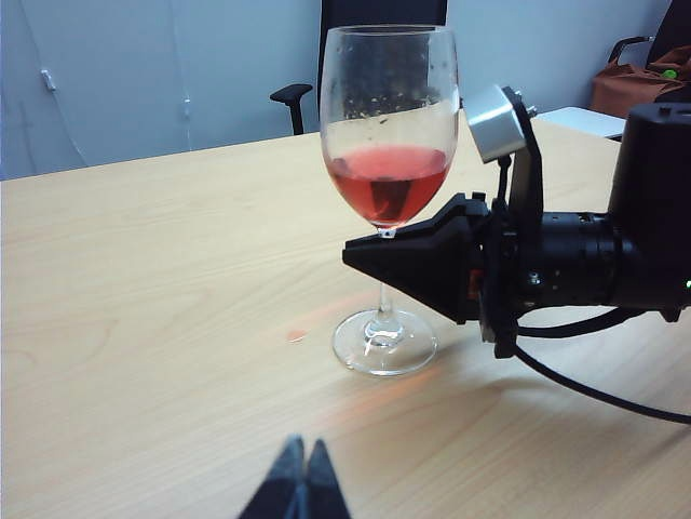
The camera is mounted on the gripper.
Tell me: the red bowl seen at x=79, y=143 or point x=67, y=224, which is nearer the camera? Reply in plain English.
This photo doesn't show any red bowl.
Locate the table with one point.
x=141, y=293
